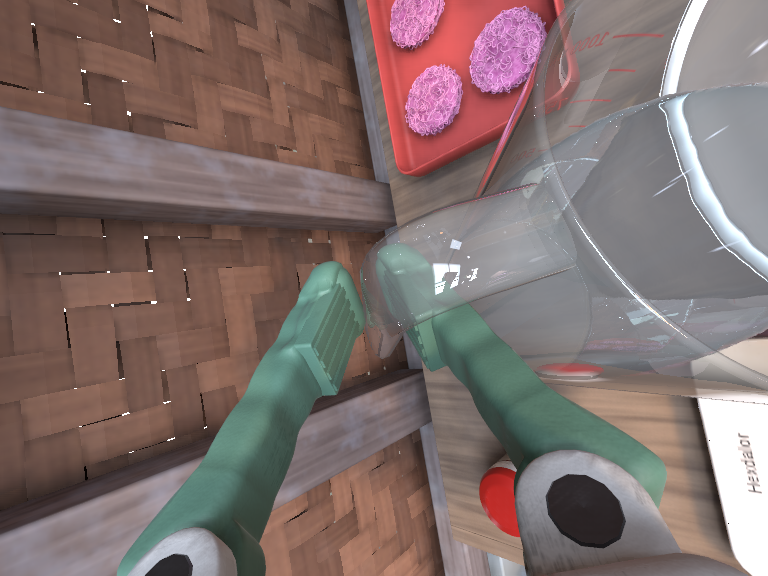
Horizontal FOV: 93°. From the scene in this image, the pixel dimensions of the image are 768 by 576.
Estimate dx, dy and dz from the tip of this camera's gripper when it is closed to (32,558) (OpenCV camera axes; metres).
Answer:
(-0.208, 0.165, 0.084)

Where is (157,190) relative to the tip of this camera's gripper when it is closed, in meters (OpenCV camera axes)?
(-0.187, -0.082, 0.171)

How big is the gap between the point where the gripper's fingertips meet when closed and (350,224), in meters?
0.367

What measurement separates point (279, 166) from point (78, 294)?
22.0 centimetres

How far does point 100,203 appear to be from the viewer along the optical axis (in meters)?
0.290

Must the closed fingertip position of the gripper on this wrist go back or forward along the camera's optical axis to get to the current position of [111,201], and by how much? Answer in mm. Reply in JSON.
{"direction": "forward", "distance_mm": 154}

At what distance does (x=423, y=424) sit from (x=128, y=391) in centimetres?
33.7

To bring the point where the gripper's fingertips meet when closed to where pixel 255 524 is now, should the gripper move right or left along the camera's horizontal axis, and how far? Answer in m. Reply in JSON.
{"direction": "left", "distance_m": 0.022}

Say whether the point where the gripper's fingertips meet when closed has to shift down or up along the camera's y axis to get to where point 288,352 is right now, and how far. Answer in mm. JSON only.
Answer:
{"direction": "down", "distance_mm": 19}

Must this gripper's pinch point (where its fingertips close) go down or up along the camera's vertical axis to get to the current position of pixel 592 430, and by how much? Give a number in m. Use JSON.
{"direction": "down", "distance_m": 0.024}

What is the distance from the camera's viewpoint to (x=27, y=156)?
0.827 ft

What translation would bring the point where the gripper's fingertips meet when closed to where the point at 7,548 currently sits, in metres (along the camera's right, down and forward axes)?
(-0.217, 0.155, 0.078)

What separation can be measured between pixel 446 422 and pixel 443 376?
0.058m

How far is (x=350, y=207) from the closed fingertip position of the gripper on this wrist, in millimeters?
345

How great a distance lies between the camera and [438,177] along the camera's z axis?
0.430 meters

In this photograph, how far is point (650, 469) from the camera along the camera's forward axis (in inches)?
2.12

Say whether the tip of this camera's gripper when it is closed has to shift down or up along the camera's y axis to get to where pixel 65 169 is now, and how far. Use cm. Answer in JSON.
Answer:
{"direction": "up", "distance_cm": 8.6}

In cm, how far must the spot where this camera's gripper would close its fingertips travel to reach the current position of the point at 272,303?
32.3

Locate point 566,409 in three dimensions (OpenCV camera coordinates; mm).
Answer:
(32, 22, 64)

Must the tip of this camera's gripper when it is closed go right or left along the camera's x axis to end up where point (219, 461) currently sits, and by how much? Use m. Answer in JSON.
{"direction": "left", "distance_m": 0.030}
